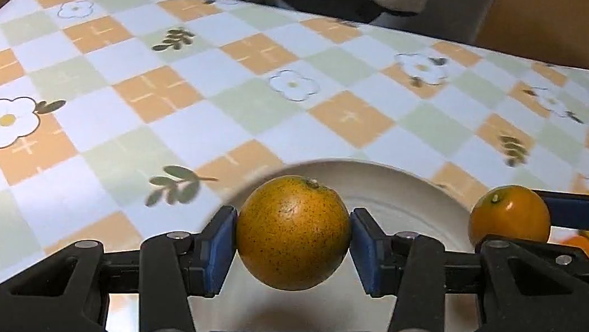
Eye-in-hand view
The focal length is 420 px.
**Quick check: is the small brown round fruit at (292,232) narrow enough for fingers that open to 0.07 metres? Write 1 for yes and 0 for no.**
1

**Relative to the beige plate at (400,202), tell me if the small brown round fruit at (292,232) is right or left in the image.**
left

**Tell me whether the small brown round fruit at (292,232) has to head closer to the camera or farther from the camera to reach the beige plate at (400,202).**
farther

